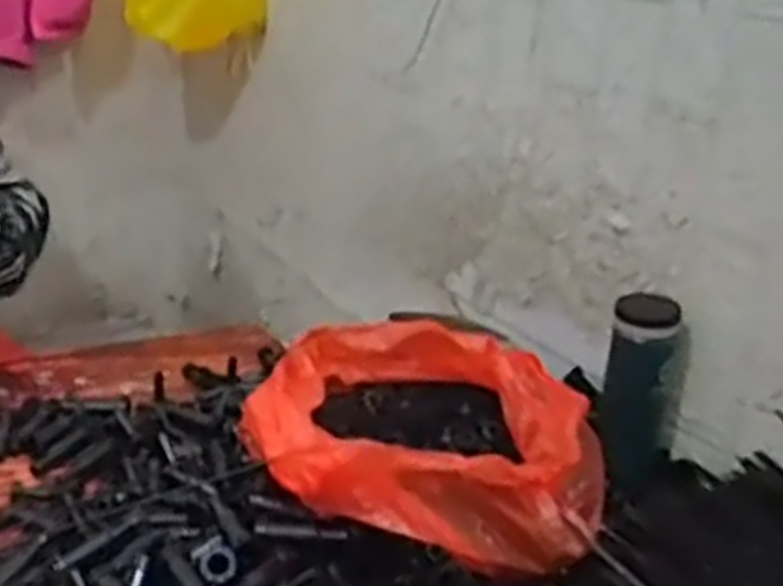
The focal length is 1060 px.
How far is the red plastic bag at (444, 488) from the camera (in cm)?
85.8
